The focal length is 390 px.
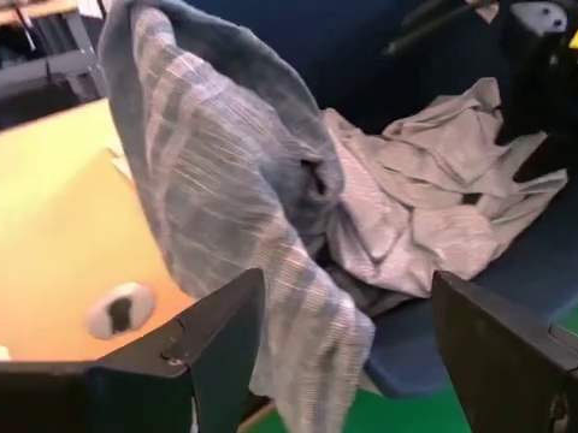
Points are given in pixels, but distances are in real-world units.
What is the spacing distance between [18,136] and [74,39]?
176.8 centimetres

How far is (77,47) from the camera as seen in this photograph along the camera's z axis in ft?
7.33

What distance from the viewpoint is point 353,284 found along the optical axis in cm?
32.0

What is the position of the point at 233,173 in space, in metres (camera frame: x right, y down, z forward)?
(-0.025, -0.019, 0.177)

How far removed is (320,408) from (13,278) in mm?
485

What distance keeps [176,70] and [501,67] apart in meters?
0.38

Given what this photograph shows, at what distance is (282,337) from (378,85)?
0.40m

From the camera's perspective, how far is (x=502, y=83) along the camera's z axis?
425 millimetres

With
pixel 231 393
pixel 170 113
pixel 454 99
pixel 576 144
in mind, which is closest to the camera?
pixel 231 393

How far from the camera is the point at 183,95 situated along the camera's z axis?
0.618 feet

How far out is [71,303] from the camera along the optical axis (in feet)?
1.50

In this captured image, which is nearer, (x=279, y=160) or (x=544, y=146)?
(x=279, y=160)

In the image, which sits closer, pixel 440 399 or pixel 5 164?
pixel 440 399

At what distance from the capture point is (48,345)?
1.365 ft

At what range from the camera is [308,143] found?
0.23 metres

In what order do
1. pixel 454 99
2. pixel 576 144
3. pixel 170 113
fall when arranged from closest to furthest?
1. pixel 170 113
2. pixel 576 144
3. pixel 454 99

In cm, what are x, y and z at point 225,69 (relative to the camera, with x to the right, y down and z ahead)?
(-3.5, -8.2, 21.7)

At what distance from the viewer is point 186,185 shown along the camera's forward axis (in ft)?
0.62

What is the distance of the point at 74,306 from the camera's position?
45.3cm

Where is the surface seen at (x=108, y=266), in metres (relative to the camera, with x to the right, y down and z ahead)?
(-0.226, 0.063, 0.495)

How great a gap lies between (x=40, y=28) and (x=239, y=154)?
2529mm

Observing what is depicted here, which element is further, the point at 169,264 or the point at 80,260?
the point at 80,260

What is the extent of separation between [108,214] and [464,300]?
573 millimetres
